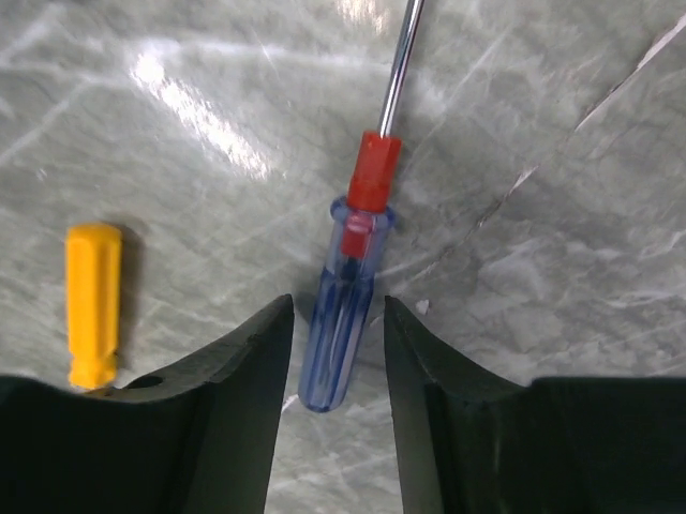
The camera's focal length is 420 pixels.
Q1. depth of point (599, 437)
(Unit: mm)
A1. 31 millimetres.

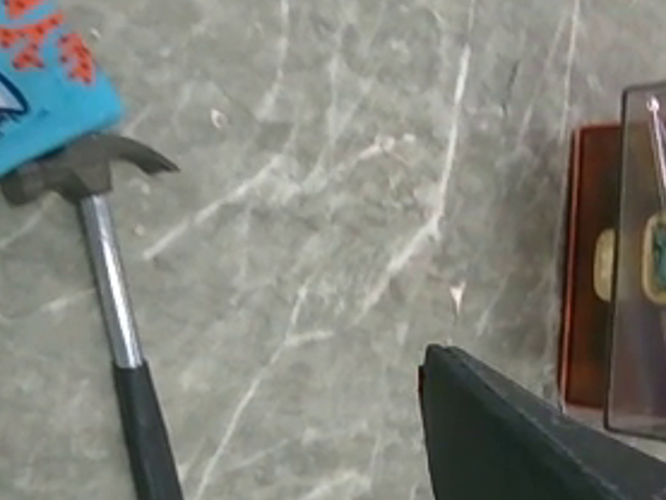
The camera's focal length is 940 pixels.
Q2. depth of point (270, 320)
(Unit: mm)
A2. 403 millimetres.

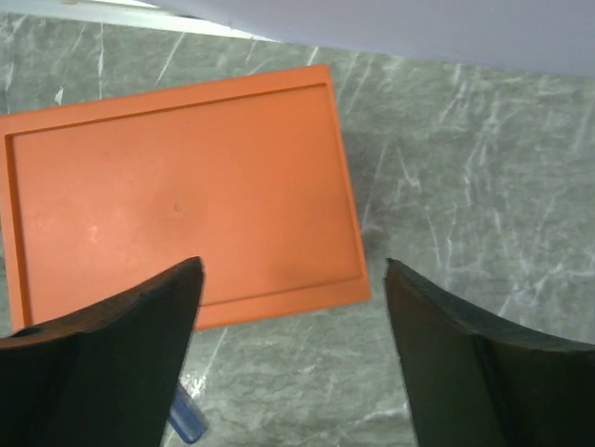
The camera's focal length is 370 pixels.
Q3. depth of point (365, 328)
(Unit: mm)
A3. 380 millimetres.

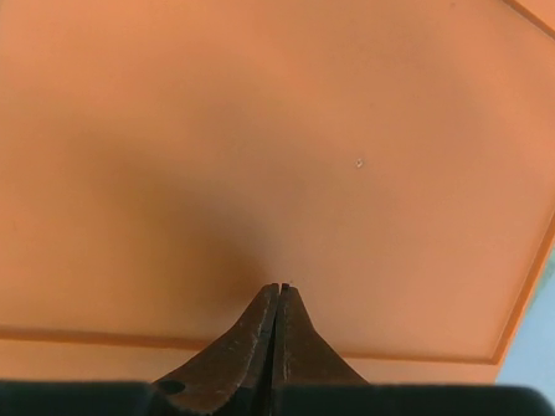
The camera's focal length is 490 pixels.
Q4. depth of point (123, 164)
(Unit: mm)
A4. 122 millimetres.

